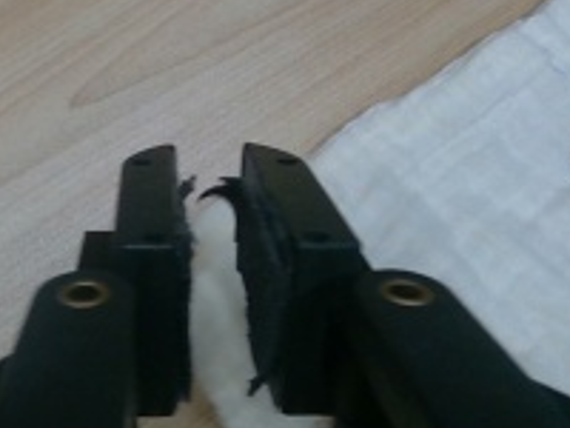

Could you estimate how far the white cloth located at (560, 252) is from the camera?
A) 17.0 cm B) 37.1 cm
A
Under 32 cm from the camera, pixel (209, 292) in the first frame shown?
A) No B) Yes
B
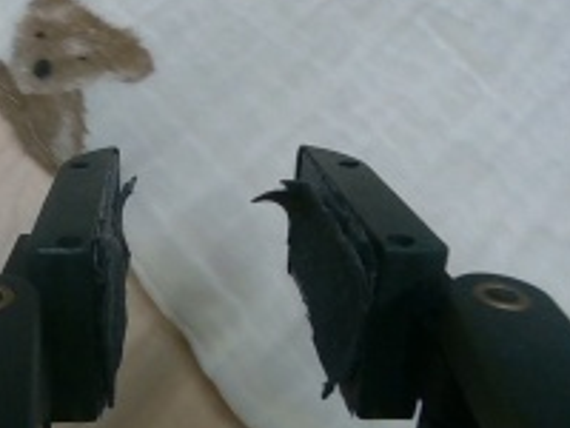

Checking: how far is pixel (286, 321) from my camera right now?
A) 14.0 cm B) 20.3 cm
A
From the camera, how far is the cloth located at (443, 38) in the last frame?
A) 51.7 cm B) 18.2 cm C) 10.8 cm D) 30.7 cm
B
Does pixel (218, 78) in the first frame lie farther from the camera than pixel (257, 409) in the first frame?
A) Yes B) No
A
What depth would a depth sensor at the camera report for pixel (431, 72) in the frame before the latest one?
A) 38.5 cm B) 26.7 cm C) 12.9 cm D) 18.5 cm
D
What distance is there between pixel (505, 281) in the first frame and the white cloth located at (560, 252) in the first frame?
1.7 cm.
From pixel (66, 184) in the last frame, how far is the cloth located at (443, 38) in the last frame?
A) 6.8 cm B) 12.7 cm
B
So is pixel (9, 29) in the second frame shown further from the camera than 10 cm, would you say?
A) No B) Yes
B
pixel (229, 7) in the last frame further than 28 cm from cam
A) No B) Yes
A
